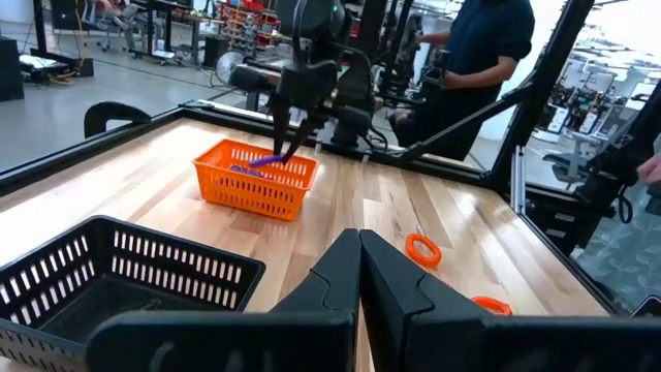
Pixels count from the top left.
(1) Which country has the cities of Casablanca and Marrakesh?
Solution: Morocco
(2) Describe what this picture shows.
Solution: A robot workspace with a wooden tabletop holding an orange basket, a black basket and orange rings, with a robot arm over the orange basket and a person standing behind.
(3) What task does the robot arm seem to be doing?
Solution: It seems to be moving a purple item into or out of a basket.
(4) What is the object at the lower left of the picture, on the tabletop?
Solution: It is a black plastic basket with slotted sides.
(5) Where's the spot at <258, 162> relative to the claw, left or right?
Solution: left
